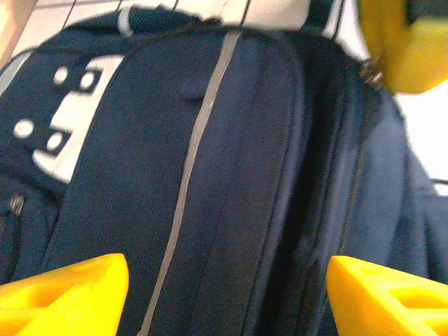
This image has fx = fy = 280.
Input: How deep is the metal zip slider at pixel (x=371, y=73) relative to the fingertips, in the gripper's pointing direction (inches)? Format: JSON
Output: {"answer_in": 2.5}
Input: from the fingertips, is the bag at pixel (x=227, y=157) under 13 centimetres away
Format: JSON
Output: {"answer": true}
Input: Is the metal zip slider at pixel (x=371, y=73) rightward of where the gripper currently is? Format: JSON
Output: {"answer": true}
